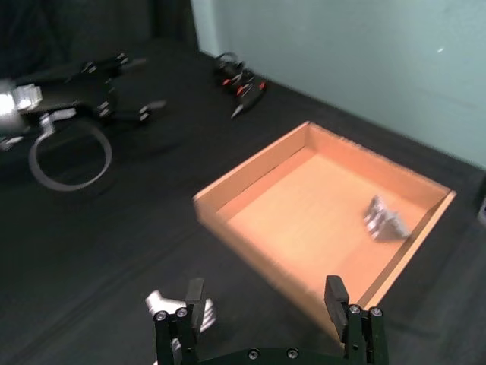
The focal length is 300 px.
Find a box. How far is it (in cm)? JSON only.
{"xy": [289, 208], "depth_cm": 36.0}
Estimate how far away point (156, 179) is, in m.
0.403
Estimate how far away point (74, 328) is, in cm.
26.8
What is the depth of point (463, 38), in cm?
56.7
